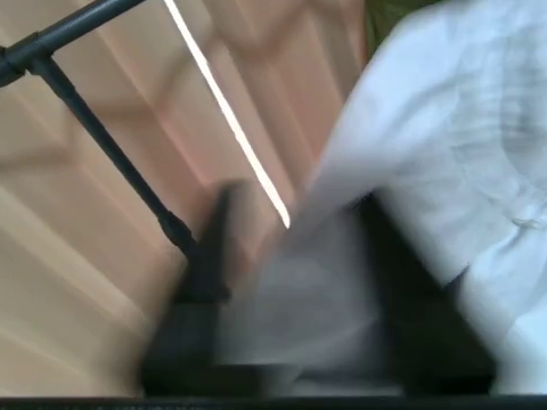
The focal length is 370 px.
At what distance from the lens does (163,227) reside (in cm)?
53.6

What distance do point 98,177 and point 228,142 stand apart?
0.848ft

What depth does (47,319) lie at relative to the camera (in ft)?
2.655

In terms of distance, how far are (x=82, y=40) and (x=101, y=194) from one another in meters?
0.286

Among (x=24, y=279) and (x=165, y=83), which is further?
(x=24, y=279)

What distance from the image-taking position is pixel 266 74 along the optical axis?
668 millimetres

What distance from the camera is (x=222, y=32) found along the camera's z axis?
0.557 metres

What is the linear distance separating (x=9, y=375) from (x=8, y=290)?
29.6 cm

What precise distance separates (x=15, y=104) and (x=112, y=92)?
0.151 m

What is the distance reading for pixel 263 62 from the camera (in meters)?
0.659

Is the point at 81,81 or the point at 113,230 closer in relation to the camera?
the point at 81,81

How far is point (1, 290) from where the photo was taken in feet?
2.388

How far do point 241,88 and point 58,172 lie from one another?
1.160 feet

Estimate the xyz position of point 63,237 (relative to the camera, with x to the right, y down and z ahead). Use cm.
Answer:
(-38.6, 6.0, 67.4)

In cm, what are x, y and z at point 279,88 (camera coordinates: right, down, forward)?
(1.0, -21.7, 69.8)

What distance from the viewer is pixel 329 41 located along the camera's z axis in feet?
2.057

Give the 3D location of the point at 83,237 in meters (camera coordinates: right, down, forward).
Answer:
(-0.363, 0.062, 0.703)

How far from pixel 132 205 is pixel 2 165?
235mm

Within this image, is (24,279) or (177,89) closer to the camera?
(177,89)

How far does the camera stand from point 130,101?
62.3 centimetres

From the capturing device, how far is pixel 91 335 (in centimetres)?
89.7
